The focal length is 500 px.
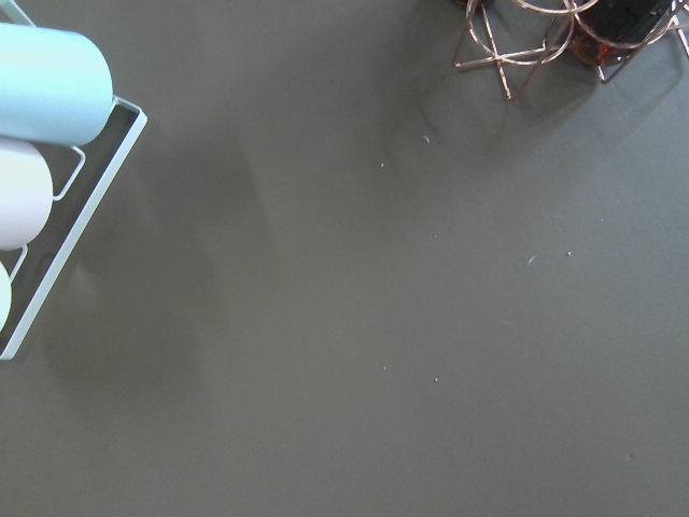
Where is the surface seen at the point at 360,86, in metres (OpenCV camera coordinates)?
(0.013, -0.155, 0.446)

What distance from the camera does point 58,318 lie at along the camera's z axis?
1.305 ft

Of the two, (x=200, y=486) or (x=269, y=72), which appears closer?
(x=200, y=486)

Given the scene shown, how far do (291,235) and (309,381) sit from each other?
120 mm

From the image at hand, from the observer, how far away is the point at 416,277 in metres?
0.411

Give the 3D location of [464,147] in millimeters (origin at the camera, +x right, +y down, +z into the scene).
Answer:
(104, -100, 436)

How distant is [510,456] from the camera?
38.3cm

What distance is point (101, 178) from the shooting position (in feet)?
1.384

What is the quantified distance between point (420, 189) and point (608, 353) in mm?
202

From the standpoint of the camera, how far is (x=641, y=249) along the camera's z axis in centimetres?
42.0

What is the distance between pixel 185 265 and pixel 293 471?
0.182 metres

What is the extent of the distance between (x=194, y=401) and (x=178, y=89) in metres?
0.266

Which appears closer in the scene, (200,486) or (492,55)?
(200,486)

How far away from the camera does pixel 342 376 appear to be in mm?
393

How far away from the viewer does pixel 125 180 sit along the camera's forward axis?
0.423 metres

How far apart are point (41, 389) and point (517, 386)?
371 mm

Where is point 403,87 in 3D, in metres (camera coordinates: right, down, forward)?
(0.052, -0.155, 0.446)

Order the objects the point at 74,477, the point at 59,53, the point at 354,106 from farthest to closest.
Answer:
the point at 354,106 > the point at 74,477 > the point at 59,53

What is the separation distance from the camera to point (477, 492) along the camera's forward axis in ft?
1.238

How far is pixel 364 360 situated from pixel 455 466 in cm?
10.5

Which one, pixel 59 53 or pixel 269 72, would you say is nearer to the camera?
pixel 59 53

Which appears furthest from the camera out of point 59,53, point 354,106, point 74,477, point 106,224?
point 354,106

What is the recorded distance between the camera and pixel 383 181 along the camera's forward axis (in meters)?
0.428
